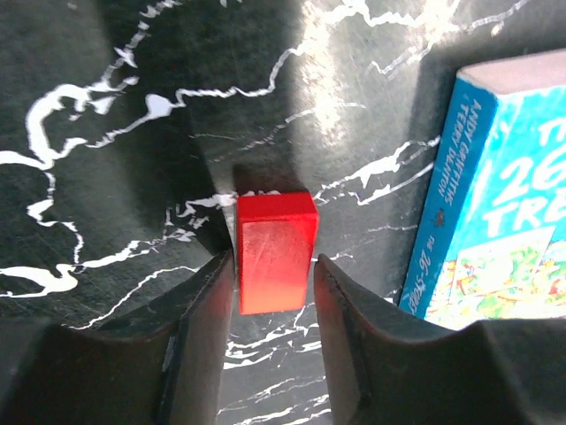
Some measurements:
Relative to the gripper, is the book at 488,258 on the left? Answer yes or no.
No.
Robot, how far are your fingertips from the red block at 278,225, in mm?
Around 32 mm.
